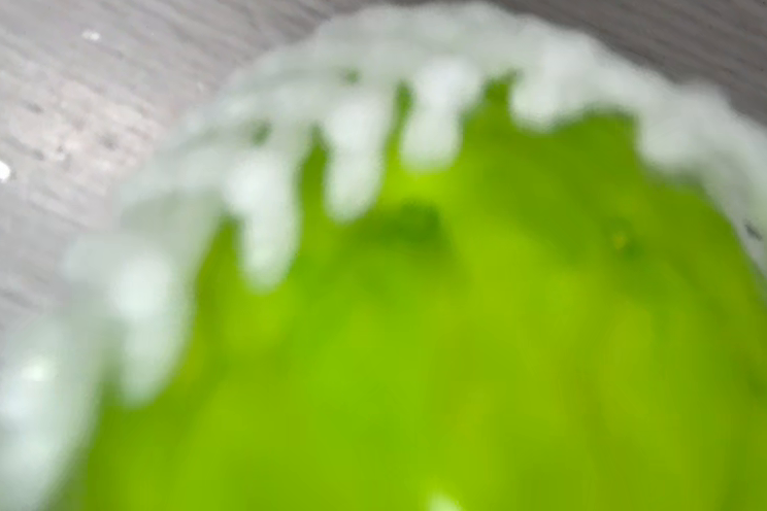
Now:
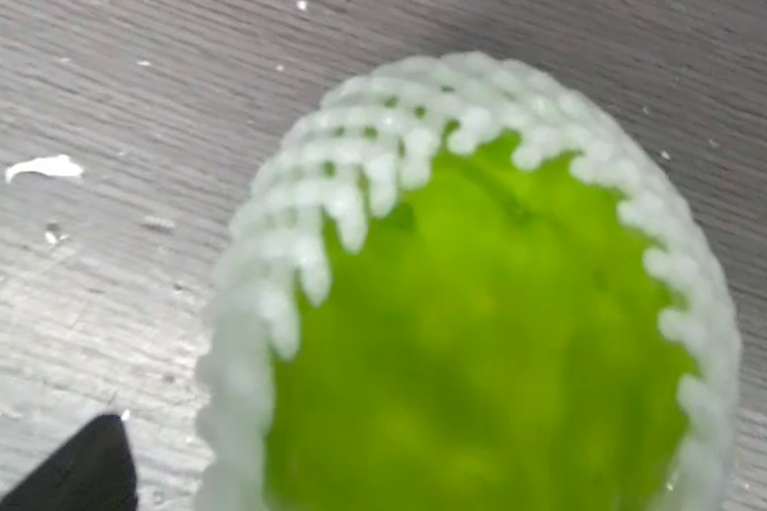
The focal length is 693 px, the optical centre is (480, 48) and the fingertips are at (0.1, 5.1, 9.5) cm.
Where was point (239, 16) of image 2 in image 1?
out of view
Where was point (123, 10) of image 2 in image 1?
out of view
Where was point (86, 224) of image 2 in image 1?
[16, 240]
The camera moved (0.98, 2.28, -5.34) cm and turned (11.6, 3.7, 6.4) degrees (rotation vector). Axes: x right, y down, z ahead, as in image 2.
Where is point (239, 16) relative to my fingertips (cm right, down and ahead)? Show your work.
In image 1: out of view, so can't triangulate
Estimated depth ≈ 15.4 cm
Right of the camera = (x − centre x) × depth ÷ focal length = (239 − 480) × 15.4 ÷ 693 = -5.4 cm
Down from the camera = (y − centre y) × depth ÷ focal length = (16 − 48) × 15.4 ÷ 693 = -0.7 cm
From the fingertips = (right, down, depth) − fingertips = (-5.4, -0.7, 15.4) − (0.1, 5.1, 9.5) = (-5.5, -5.8, 5.9) cm
If I closed now, would that point be between the fingertips? no
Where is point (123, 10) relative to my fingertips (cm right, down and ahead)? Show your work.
In image 1: out of view, so can't triangulate
Estimated depth ≈ 15.3 cm
Right of the camera = (x − centre x) × depth ÷ focal length = (123 − 480) × 15.3 ÷ 693 = -7.9 cm
Down from the camera = (y − centre y) × depth ÷ focal length = (10 − 48) × 15.3 ÷ 693 = -0.8 cm
From the fingertips = (right, down, depth) − fingertips = (-7.9, -0.8, 15.3) − (0.1, 5.1, 9.5) = (-8.0, -5.9, 5.8) cm
If I closed now, would that point be between the fingertips? no
